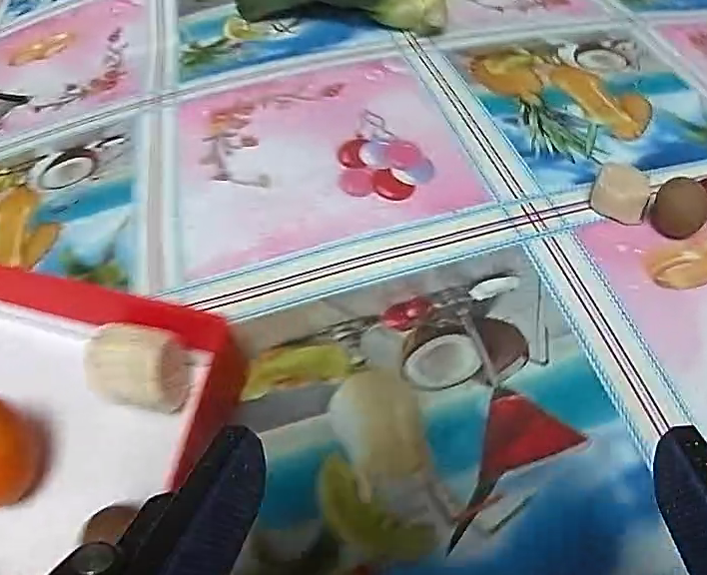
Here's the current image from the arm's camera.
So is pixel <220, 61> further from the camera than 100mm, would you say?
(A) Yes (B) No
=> A
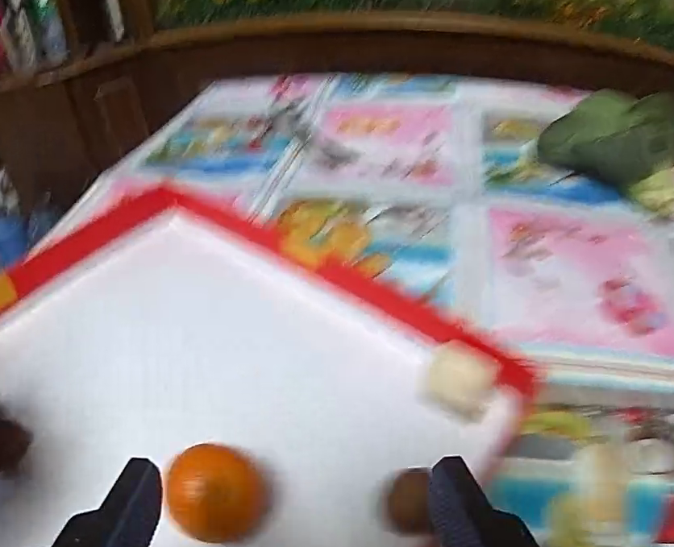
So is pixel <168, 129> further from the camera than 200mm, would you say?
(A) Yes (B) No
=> A
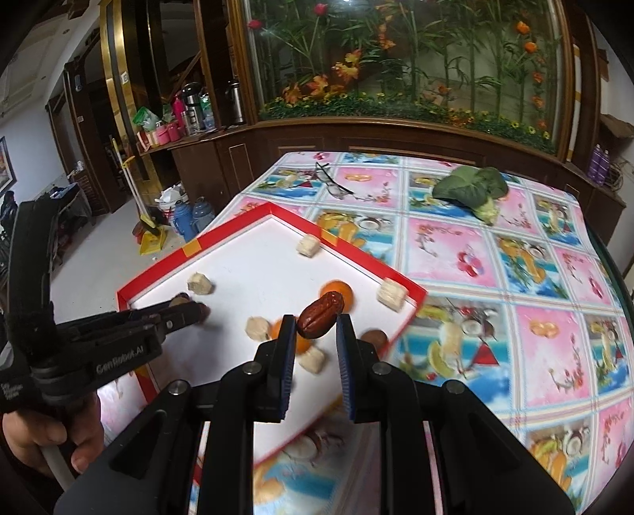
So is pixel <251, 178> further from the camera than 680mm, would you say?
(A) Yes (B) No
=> A
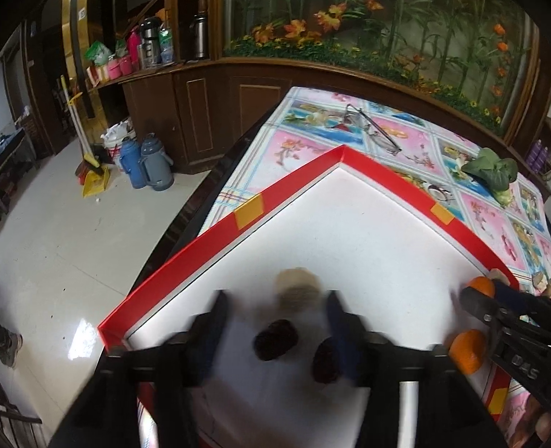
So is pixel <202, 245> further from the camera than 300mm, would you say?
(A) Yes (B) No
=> B
